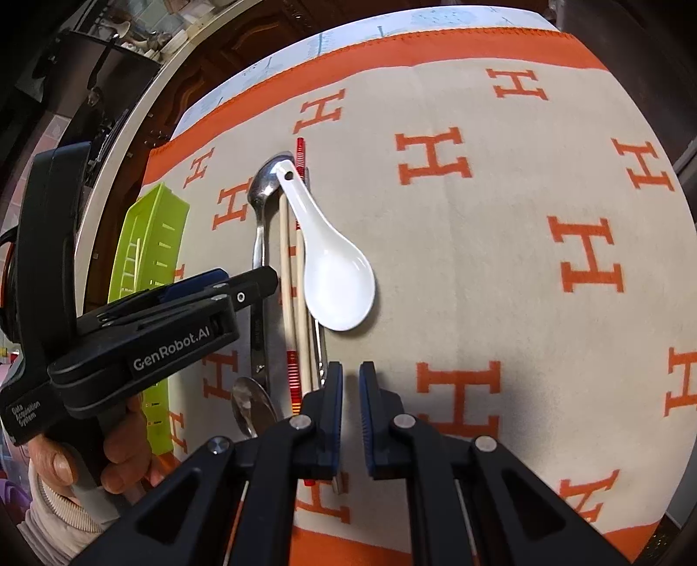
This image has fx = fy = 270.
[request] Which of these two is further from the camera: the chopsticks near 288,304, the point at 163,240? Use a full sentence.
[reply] Of the pair the chopsticks near 288,304 and the point at 163,240, the one farther out is the point at 163,240.
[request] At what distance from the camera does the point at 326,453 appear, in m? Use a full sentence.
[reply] The point at 326,453 is at a depth of 0.07 meters.
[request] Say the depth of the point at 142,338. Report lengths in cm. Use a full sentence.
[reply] The point at 142,338 lies at roughly 7 centimeters from the camera.
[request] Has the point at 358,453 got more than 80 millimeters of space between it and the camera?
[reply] Yep
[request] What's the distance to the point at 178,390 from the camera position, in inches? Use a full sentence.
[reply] The depth of the point at 178,390 is 8 inches.
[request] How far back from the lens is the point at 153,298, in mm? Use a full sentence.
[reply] The z-distance from the camera to the point at 153,298 is 148 millimeters.
